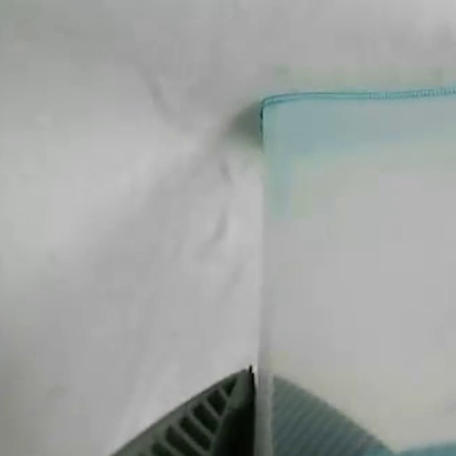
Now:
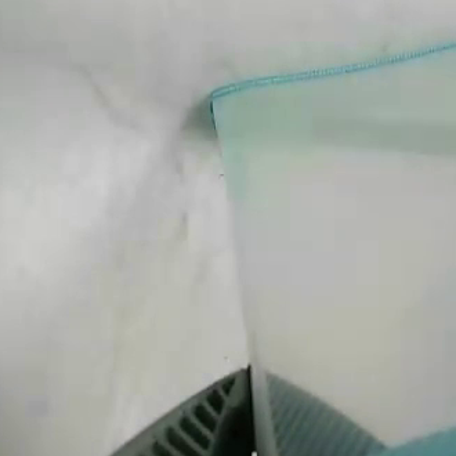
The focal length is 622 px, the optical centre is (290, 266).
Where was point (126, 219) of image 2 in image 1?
[164, 214]
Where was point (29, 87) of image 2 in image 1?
[83, 74]
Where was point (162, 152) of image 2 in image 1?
[207, 152]
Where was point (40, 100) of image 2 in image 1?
[93, 88]
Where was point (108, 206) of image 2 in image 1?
[147, 200]
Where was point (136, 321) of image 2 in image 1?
[161, 315]
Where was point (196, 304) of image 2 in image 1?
[223, 305]
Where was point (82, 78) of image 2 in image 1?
[137, 70]
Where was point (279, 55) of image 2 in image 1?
[334, 70]
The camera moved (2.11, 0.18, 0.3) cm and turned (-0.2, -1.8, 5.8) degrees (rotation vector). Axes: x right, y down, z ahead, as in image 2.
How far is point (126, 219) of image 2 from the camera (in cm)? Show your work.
Same point in image 1: (164, 214)
Lens distortion: small
Corrected for the turn = (164, 214) rotated by (0.2, 1.8, -5.8) degrees = (179, 224)
Parallax in x = 179 - 126 = 53 px
Pixels from centre = 179 - 290 = -111 px
Depth = (focal length * move right - pixels from centre * move ahead) / parallax = (622 * 2.11 - (-111) * 0.3) / 53 = (1312.42 - (-33.3)) / 53 = 1345.72 / 53 = 25.4 cm
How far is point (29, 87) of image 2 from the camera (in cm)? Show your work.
Same point in image 1: (83, 74)
Lens distortion: small
Corrected for the turn = (83, 74) rotated by (0.2, 1.8, -5.8) degrees = (86, 94)
Parallax in x = 86 - 29 = 57 px
Pixels from centre = 86 - 290 = -204 px
Depth = (focal length * move right - pixels from centre * move ahead) / parallax = (622 * 2.11 - (-204) * 0.3) / 57 = (1312.42 - (-61.2)) / 57 = 1373.62 / 57 = 24.1 cm
